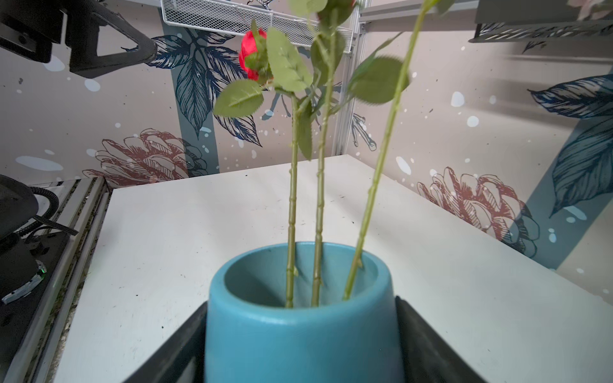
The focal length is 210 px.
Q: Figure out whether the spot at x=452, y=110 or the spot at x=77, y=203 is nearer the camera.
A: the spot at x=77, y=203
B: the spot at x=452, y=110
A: A
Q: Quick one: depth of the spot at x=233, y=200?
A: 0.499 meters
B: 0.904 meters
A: A
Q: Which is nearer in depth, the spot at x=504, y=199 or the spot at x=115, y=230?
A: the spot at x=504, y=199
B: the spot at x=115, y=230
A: B
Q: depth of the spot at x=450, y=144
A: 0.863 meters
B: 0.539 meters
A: B
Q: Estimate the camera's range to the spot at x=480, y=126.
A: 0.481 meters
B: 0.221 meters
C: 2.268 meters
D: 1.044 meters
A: A
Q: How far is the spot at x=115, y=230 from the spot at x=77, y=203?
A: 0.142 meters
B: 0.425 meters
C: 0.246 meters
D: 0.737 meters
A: A
